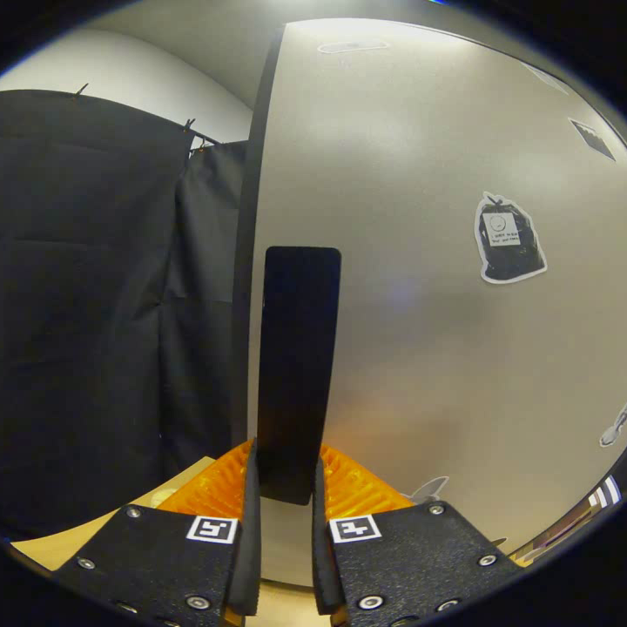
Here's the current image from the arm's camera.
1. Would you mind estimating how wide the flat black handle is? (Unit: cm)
The flat black handle is roughly 3.1 cm across.
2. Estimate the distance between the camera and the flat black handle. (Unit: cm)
From where the picture was taken, the flat black handle is about 11.8 cm away.
